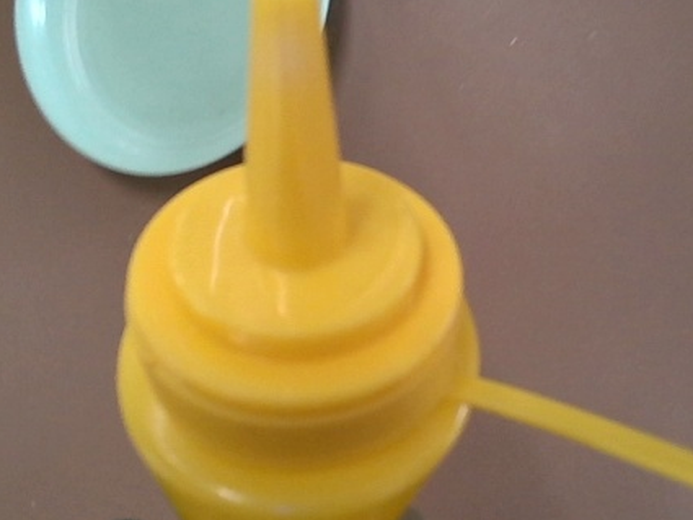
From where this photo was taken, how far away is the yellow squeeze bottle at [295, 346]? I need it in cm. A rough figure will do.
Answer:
12 centimeters
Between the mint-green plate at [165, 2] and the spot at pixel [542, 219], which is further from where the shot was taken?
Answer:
the mint-green plate at [165, 2]
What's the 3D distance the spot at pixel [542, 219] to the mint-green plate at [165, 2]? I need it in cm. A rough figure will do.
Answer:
25 centimeters
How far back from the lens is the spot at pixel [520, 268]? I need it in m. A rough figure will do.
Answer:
0.31 meters
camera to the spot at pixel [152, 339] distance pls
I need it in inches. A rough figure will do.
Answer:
5 inches
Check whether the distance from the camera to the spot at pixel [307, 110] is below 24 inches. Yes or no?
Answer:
yes
